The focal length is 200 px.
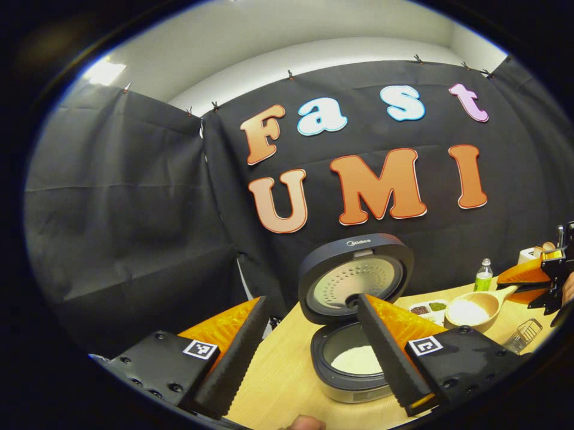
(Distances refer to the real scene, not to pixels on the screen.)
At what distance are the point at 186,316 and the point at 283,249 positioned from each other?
24.63 inches

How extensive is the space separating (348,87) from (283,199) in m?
0.724

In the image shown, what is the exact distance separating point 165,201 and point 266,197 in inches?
19.90

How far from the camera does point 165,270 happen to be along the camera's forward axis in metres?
0.655

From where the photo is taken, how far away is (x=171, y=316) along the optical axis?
0.592m

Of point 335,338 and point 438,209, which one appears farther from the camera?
point 438,209

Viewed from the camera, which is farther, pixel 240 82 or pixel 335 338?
pixel 240 82

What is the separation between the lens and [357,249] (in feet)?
0.875

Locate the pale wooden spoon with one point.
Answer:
(470, 308)

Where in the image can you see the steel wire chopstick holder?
(524, 333)

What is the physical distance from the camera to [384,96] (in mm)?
630

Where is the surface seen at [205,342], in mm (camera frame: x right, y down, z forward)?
(-44, 74, 71)

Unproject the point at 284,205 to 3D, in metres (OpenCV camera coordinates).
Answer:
(-0.010, -0.054, 0.912)

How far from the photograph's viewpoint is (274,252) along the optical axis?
1028mm

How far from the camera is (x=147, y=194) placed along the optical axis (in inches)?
26.44

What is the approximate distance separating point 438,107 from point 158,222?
1.371 metres

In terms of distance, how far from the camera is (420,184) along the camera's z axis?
607 millimetres

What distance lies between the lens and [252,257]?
110.8 centimetres

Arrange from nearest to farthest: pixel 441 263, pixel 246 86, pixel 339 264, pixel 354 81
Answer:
1. pixel 339 264
2. pixel 441 263
3. pixel 354 81
4. pixel 246 86
